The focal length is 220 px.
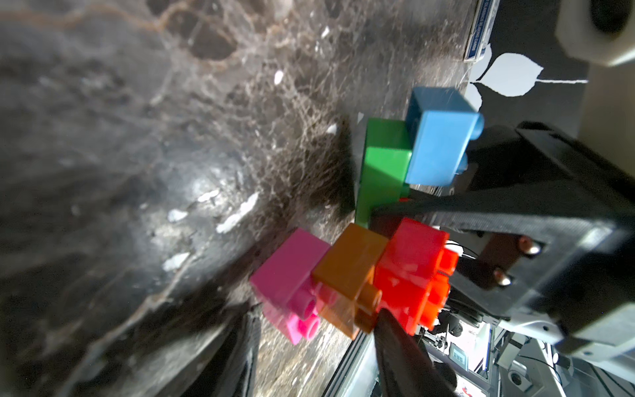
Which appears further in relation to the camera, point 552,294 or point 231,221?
point 552,294

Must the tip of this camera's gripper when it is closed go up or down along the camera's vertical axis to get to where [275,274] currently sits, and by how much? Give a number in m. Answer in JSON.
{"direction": "up", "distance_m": 0.020}

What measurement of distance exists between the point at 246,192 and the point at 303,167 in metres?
0.031

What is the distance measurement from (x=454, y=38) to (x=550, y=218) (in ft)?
0.866

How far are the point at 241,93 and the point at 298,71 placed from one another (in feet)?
0.085

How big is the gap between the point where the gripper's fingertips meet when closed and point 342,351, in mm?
194

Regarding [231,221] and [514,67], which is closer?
[231,221]

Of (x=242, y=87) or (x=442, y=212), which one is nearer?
(x=242, y=87)

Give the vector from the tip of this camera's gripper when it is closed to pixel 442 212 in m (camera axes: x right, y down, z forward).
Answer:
(0.058, -0.042, 0.003)

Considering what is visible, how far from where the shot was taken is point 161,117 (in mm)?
51

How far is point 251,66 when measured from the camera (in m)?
0.065

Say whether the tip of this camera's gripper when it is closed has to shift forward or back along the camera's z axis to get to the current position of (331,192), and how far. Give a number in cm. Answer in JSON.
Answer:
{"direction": "forward", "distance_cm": 2.9}

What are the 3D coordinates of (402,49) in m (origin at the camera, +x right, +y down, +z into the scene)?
(0.061, -0.090, 0.149)

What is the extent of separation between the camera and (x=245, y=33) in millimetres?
61

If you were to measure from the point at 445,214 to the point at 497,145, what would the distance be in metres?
0.057

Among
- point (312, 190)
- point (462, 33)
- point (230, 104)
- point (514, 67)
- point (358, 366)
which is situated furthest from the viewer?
point (514, 67)

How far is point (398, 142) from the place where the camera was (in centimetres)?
10.0

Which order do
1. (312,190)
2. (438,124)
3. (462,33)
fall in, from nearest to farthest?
(438,124)
(312,190)
(462,33)

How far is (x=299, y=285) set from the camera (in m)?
0.086

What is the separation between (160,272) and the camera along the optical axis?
6.1 centimetres

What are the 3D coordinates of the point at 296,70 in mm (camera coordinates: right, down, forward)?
(-6, -41, 79)

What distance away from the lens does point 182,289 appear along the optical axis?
0.221 ft

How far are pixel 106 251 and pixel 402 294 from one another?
0.092 metres

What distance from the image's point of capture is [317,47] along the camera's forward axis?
0.084m

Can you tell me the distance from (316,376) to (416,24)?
0.911 ft

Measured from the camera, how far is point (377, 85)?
13.4 centimetres

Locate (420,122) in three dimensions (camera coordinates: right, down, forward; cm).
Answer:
(4.4, -2.6, 8.9)
